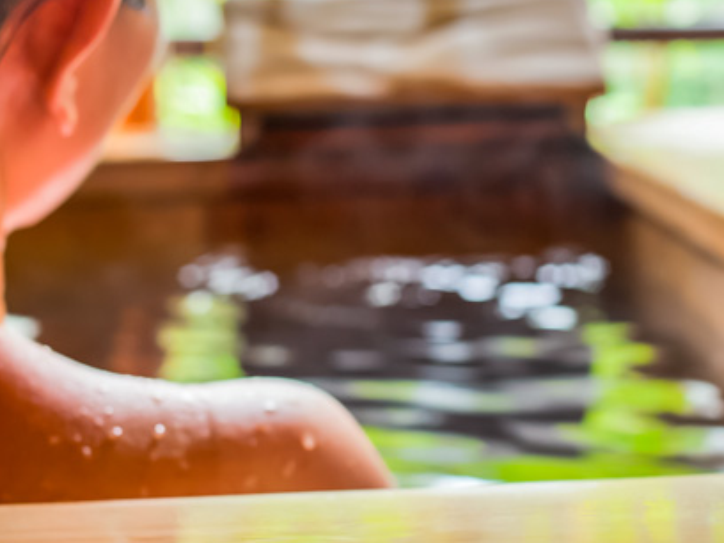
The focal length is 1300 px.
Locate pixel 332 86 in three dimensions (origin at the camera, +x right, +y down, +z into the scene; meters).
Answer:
(-0.06, -0.36, 2.54)

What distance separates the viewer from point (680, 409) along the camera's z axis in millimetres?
1705

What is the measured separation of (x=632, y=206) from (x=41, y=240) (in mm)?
1092

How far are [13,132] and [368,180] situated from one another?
1.69 m

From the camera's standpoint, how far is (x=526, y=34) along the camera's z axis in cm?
265

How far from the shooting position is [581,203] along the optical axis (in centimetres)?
251

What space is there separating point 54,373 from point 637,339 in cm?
132

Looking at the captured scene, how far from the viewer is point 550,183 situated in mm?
2567

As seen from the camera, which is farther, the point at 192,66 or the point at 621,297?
the point at 192,66

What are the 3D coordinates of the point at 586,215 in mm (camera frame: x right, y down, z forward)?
(433, -108, 2494)

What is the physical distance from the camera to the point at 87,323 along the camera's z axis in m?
2.27

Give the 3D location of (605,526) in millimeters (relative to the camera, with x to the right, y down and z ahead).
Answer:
(121, 125, 647)

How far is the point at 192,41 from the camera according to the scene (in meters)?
3.63

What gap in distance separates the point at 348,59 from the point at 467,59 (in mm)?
239

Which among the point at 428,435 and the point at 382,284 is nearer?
the point at 428,435

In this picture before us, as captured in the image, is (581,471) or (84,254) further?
(84,254)

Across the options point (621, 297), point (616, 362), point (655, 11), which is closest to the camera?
point (616, 362)

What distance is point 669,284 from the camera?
6.90ft

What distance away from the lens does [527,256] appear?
2.40 metres

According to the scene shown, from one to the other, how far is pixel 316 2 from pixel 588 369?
1.17 m

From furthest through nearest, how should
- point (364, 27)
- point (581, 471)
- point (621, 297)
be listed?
point (364, 27) > point (621, 297) > point (581, 471)

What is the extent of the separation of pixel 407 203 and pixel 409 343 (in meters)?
0.60

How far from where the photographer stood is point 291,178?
2.52 m
